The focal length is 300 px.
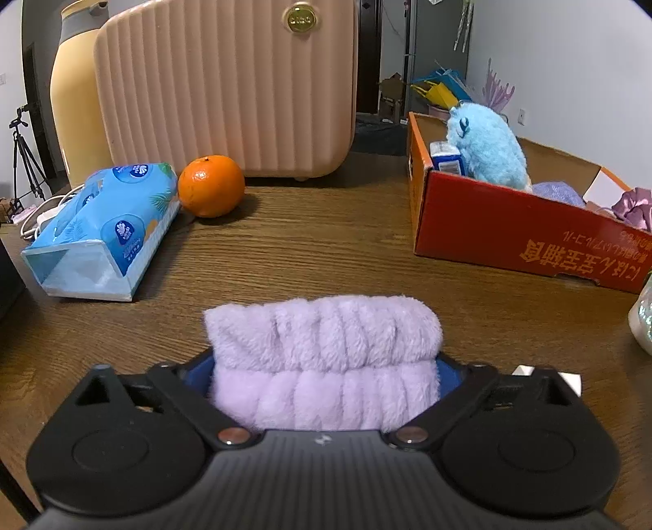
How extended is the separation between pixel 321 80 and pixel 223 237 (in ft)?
0.540

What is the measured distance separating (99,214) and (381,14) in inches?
179.66

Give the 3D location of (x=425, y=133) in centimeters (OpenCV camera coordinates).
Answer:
(13.2, -18.2, 35.6)

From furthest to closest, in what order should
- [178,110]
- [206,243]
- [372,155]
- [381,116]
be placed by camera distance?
1. [381,116]
2. [372,155]
3. [178,110]
4. [206,243]

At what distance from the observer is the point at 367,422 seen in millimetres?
94

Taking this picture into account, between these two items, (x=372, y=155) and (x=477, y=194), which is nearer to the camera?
(x=477, y=194)

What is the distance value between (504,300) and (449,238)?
6.1 cm

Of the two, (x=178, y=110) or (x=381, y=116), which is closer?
(x=178, y=110)

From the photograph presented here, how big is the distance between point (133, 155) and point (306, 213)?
9.01 inches

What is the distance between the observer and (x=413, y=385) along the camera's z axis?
0.101 metres

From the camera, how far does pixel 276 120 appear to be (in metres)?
0.264

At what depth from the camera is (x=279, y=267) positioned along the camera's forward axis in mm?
215

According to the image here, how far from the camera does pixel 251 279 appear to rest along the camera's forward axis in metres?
0.204

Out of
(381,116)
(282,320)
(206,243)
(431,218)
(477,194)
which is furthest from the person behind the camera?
(381,116)

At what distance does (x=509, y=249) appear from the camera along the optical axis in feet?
0.653

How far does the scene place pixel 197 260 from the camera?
0.719ft

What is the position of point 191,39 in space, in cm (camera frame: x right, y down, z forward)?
(-12.8, -22.3, 20.8)

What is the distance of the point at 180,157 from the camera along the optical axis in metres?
0.295

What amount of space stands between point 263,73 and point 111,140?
20.9 cm

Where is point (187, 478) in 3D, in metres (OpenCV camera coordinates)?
(-0.026, 0.038, 0.043)

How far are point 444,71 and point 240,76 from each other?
7.459ft

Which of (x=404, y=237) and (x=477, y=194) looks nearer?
(x=477, y=194)

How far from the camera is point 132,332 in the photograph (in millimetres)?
164
